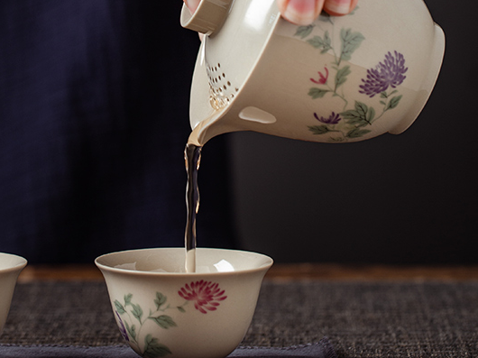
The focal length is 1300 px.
Input: need distance the ceramic teacup seen at (182, 305) to the ceramic teapot seen at (310, 57)
Tell me briefly.
Output: Straight line: 10.5 cm.
Input: What's the camera depth reading for the ceramic teacup seen at (182, 305)? Tell me briefly.
Output: Approximately 48.9 cm.
